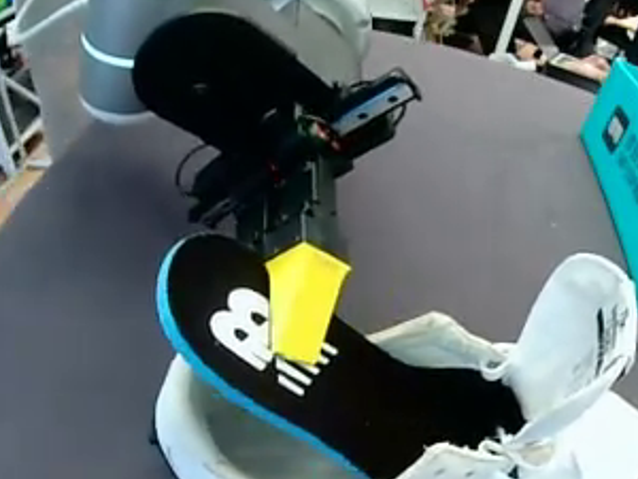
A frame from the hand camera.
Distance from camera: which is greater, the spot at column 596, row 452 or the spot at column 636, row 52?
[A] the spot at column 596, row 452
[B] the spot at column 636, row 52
[B]
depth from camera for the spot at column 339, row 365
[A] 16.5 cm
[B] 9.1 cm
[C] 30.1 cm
[A]
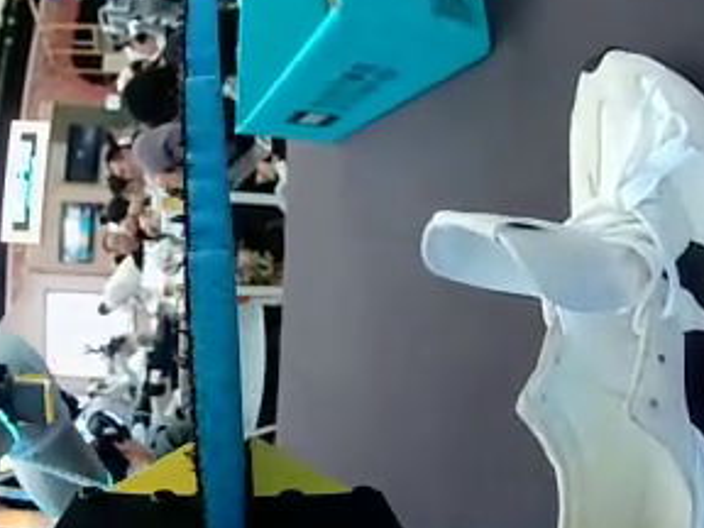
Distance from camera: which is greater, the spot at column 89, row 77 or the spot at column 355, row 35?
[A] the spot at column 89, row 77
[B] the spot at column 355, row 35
[A]
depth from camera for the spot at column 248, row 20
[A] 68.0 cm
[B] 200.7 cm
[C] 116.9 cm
[A]
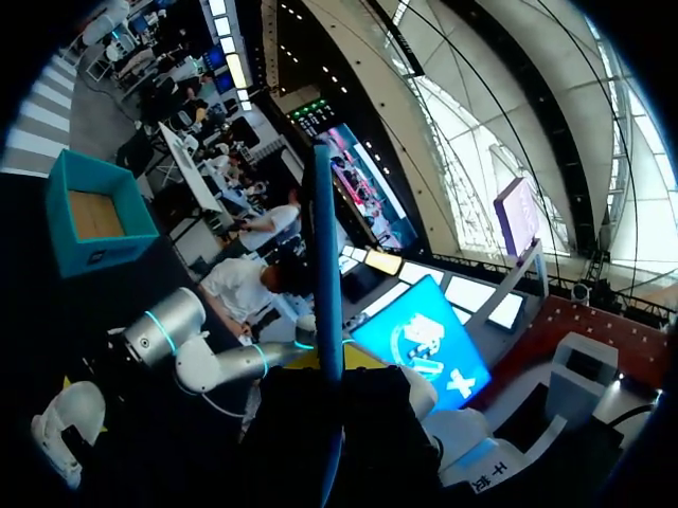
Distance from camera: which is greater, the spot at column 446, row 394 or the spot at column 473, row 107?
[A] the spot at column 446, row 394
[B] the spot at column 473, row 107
[B]
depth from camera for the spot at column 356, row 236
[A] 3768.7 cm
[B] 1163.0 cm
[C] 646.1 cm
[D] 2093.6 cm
[C]
